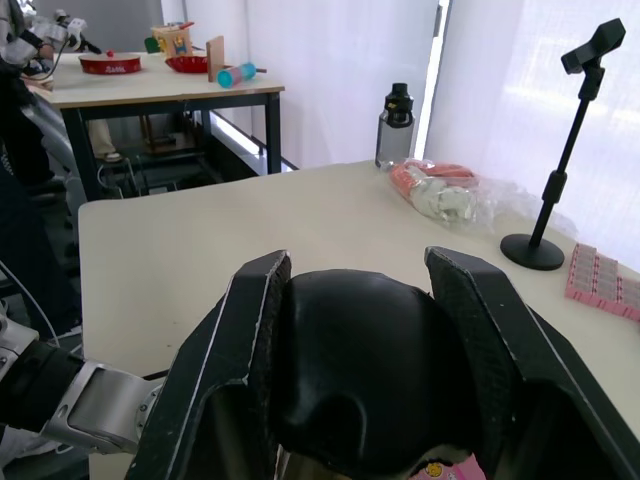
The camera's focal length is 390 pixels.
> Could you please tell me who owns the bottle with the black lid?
The photo can't show that.
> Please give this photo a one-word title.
Workspace
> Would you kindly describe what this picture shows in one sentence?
A black gripper is in front of a pale table holding a bottle, a clear plastic bag with reddish and white contents, a black stand and a pink gridded item, with another table of objects and robotic equipment in the background.
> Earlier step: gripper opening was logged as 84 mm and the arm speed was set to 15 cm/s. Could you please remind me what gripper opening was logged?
84 mm
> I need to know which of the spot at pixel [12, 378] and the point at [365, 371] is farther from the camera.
spot at pixel [12, 378]
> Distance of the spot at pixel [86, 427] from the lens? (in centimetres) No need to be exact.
29
